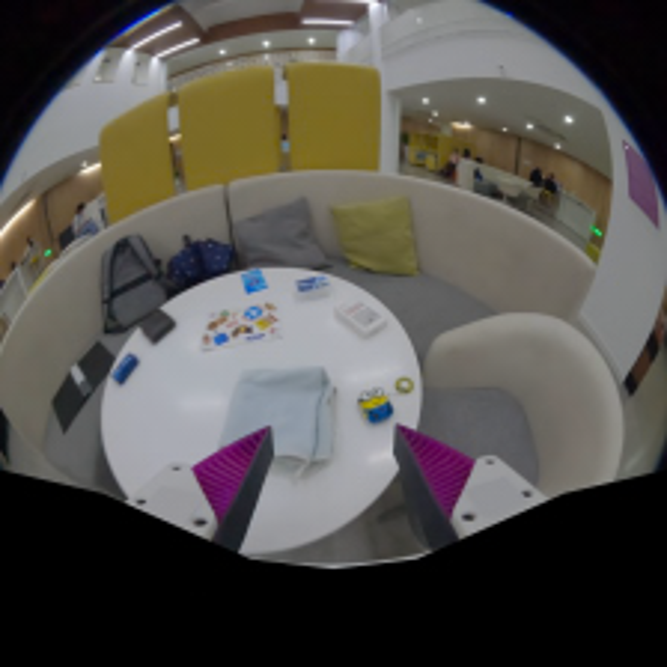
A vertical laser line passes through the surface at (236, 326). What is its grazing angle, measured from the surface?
87 deg

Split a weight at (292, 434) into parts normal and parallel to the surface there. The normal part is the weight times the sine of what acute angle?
87 deg

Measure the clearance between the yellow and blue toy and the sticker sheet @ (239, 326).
26.1 cm

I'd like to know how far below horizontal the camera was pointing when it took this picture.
44 deg

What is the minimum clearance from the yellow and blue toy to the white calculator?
16.3 cm

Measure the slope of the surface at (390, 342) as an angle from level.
0 deg

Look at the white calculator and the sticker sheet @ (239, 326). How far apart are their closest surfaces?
14.0 cm

